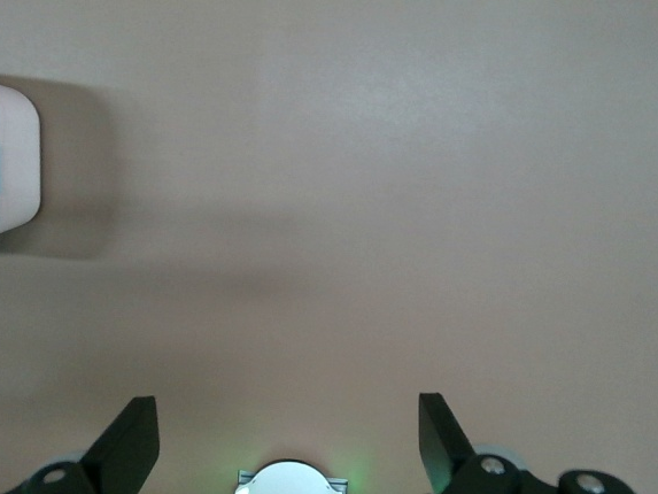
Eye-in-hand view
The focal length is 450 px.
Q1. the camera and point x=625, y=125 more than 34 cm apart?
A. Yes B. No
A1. A

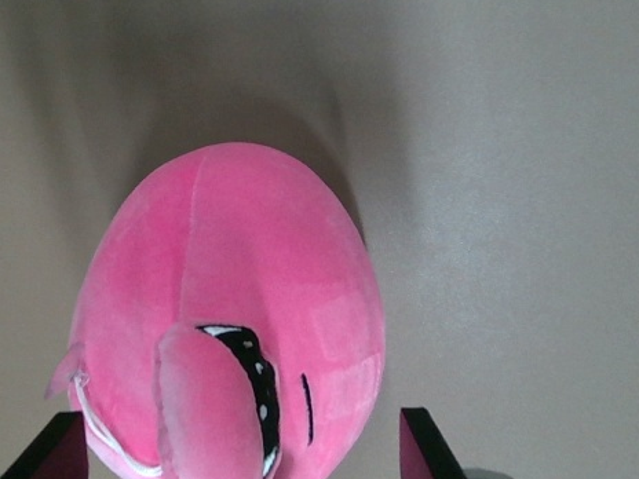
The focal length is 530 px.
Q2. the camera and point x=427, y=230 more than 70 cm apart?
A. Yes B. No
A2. B

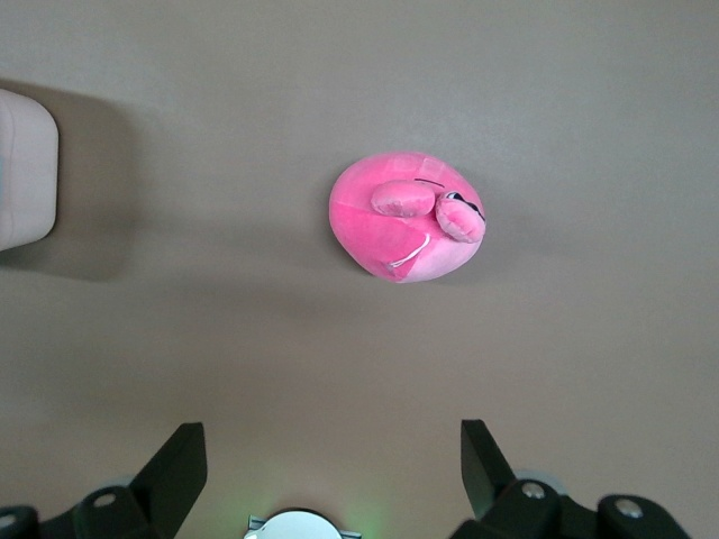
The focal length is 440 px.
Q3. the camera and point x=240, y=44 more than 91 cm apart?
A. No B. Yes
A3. A

